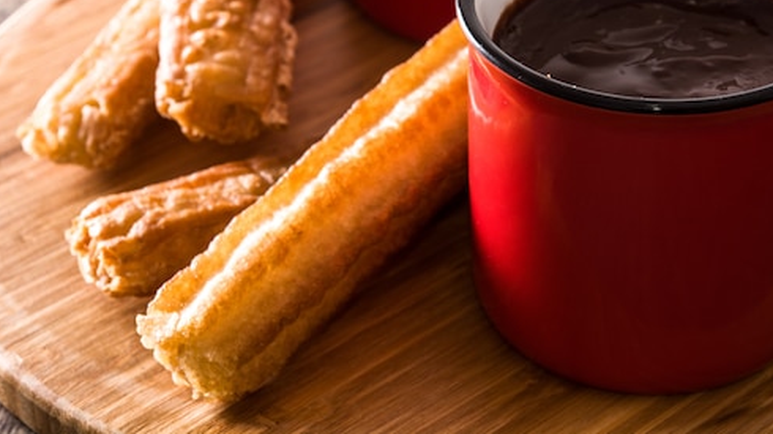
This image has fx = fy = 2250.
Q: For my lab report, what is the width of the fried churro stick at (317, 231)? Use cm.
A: Close to 2.8 cm.
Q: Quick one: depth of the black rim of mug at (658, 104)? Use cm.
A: Roughly 43.3 cm from the viewpoint.
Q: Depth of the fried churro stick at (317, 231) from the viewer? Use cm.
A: Maybe 48.1 cm.
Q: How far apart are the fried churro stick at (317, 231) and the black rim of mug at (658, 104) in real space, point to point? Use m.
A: My estimate is 0.088 m.
